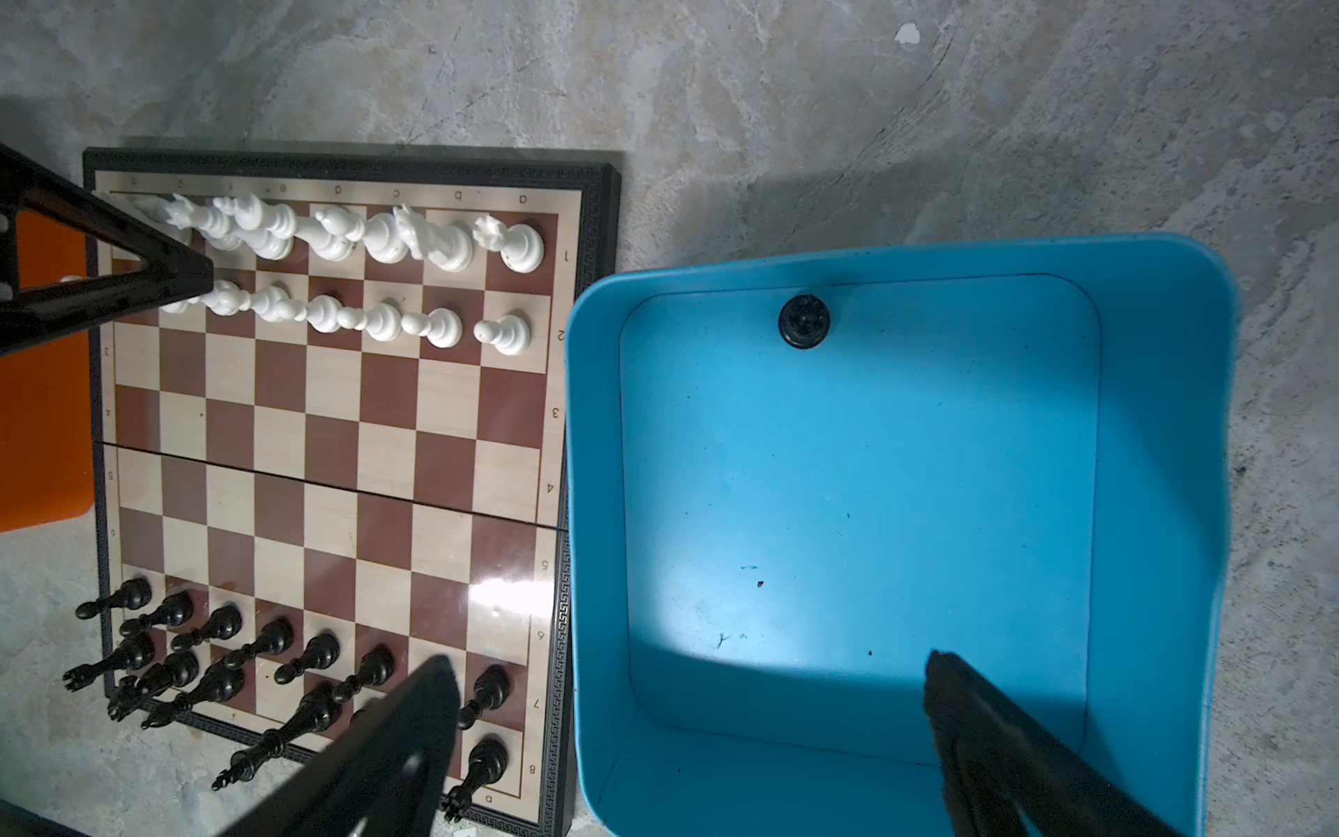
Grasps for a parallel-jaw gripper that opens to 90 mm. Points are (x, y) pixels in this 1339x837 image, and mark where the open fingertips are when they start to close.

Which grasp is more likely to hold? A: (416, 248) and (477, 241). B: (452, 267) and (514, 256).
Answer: A

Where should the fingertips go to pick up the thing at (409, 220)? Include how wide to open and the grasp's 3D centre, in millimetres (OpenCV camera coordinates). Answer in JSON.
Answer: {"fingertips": [[432, 279], [463, 217]], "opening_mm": 28, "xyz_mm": [-101, -64, 198]}

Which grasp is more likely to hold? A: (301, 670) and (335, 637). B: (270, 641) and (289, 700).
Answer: A

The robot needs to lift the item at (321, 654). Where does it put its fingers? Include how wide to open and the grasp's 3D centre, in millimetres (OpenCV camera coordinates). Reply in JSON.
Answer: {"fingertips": [[307, 635], [331, 674]], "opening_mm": 22, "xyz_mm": [-181, 111, 230]}

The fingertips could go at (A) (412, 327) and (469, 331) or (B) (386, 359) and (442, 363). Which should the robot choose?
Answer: A

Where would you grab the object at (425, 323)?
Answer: [[423, 275], [447, 378]]

